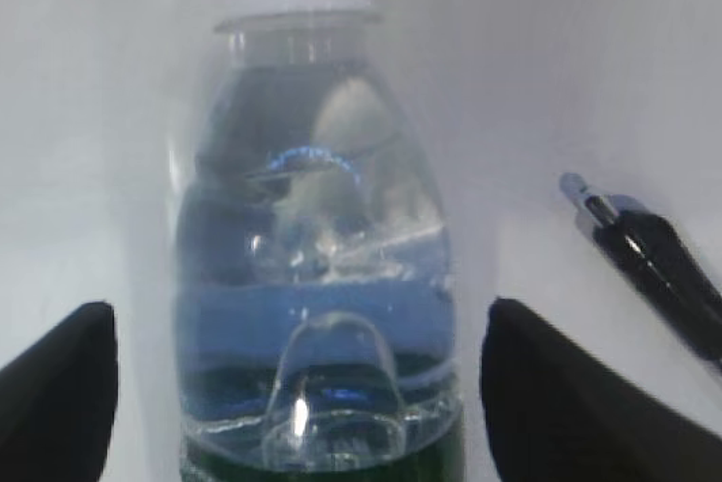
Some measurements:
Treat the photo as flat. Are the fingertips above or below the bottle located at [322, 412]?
In the photo, the fingertips are above the bottle located at [322, 412].
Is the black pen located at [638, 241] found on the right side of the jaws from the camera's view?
yes
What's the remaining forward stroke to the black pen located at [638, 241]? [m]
0.047 metres more.
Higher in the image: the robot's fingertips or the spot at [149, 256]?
In the image, the spot at [149, 256] appears higher than the robot's fingertips.
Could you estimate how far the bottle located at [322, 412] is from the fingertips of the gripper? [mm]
About 11 millimetres from the bottle located at [322, 412].
